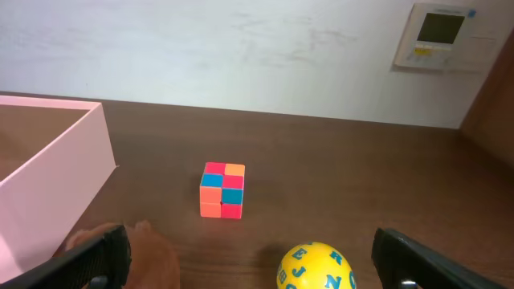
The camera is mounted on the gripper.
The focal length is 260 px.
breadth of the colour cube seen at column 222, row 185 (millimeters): 50
